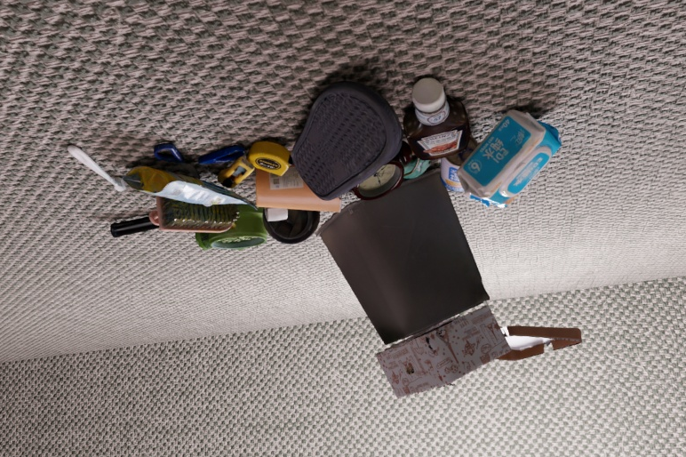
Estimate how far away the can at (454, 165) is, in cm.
117.6
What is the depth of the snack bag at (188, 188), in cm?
117.3
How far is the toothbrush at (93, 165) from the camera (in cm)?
111.8
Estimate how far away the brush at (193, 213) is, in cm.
130.4
